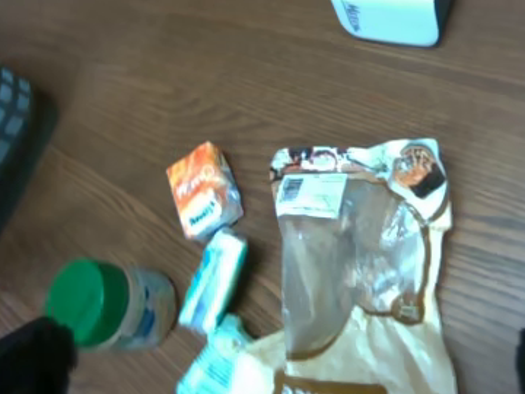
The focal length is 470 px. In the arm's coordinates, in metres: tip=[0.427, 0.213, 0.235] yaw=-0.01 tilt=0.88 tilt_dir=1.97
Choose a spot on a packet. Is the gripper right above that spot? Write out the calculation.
Packet: pixel (206, 193)
Going straight down, the gripper lands at: (470, 346)
Error right in the picture ≈ -0.200 m
Error up in the picture ≈ 0.121 m
Picture right, in the arm's axes = (cos(yaw), sin(yaw)) = (cos(-0.01), sin(-0.01)) = (1.000, -0.010)
Picture up, in the arm's axes = (-sin(yaw), cos(yaw)) = (0.010, 1.000)
Move = error right · picture right + error up · picture up = -0.200 · (1.000, -0.010) + 0.121 · (0.010, 1.000) = (-0.199, 0.123) m
New position = tip + move = (0.427, 0.213) + (-0.199, 0.123) = (0.228, 0.336) m
Length of the move = √((-0.199)² + 0.123²) = 0.234 m
Lined up (within 0.02 m)? 0.234 ≥ 0.02, so no
